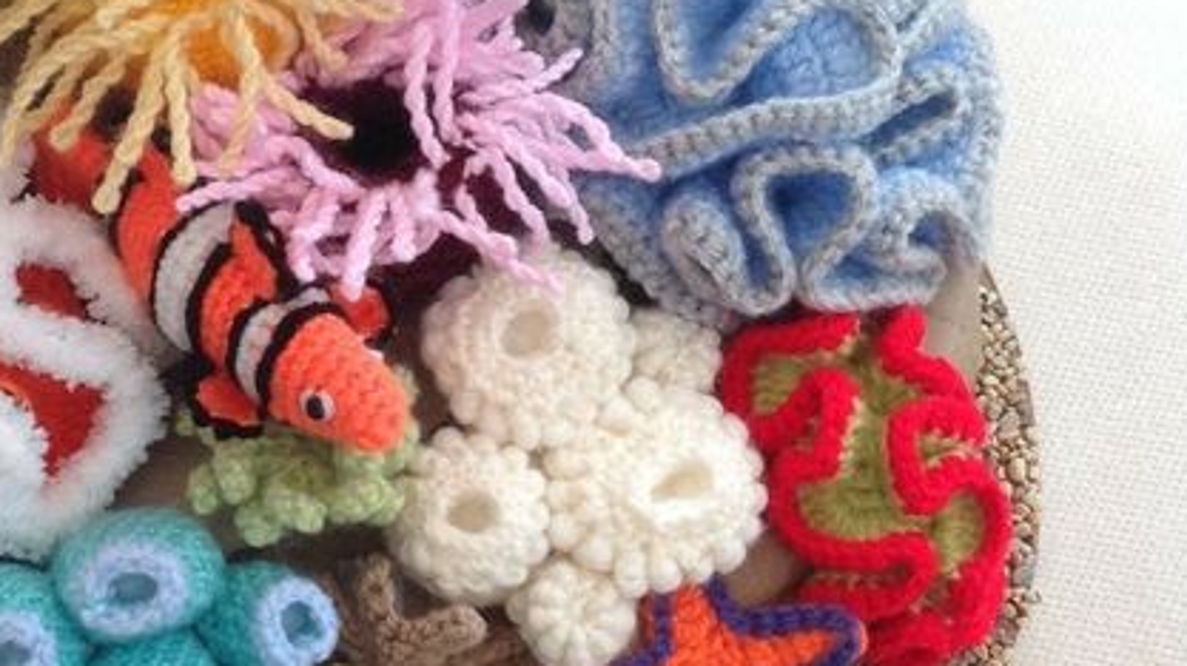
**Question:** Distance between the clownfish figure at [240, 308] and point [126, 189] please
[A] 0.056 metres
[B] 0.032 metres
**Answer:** A

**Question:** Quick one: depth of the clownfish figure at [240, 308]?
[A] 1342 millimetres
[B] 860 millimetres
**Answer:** B

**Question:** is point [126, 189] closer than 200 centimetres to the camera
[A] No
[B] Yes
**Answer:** B

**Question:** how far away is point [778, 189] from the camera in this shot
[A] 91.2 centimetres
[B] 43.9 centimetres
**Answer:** A

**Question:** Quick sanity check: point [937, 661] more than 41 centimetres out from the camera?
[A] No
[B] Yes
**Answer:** B

